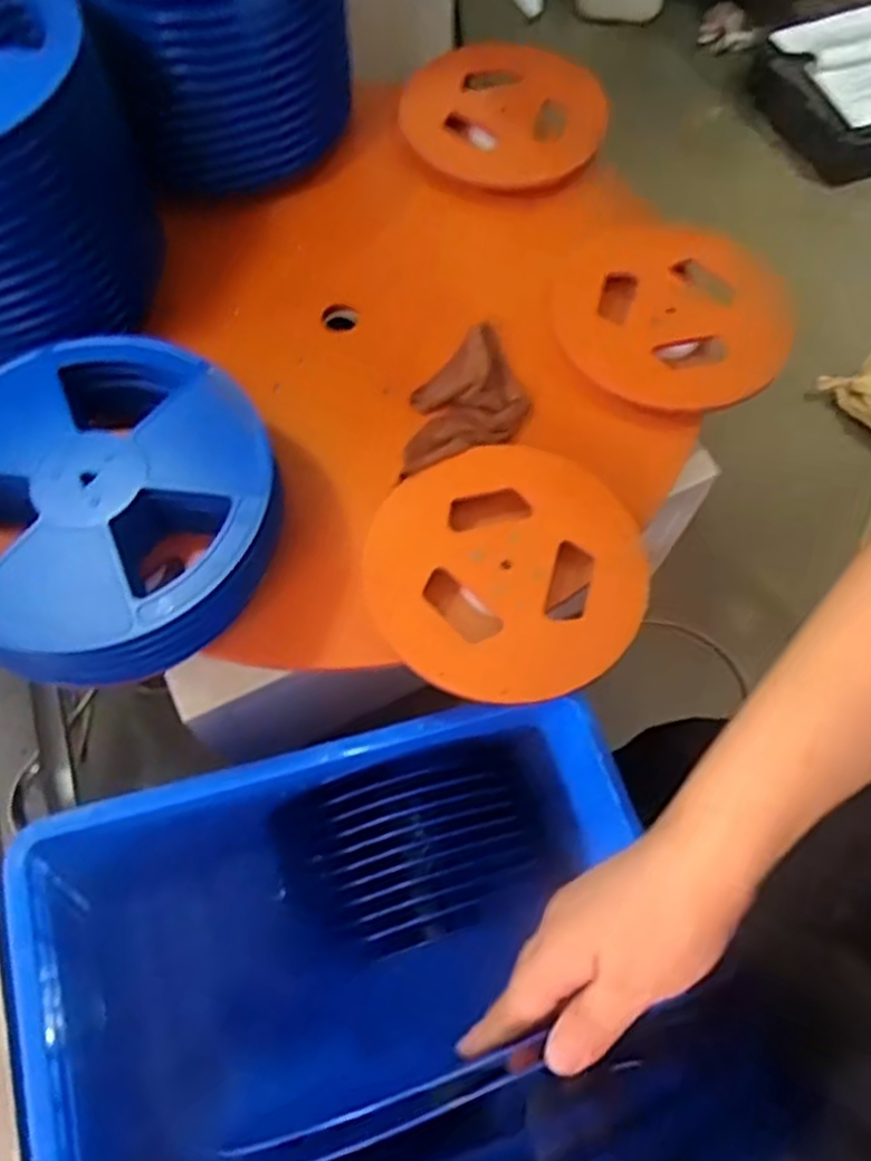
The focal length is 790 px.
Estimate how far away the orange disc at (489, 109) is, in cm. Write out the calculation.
Endpoints: (397, 117), (607, 117)
True size ≈ 27.7 cm
Size in the image = 607 − 397 = 210 px
Depth = focal length × true size / size in the image = 790 × 27.7 / 210 = 104.2 cm
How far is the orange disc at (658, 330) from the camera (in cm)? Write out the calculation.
Endpoints: (552, 321), (793, 322)
True size ≈ 28.2 cm
Size in the image = √((793 − 552)² + (322 − 321)²) = 241 px
Depth = focal length × true size / size in the image = 790 × 28.2 / 241 = 92.4 cm
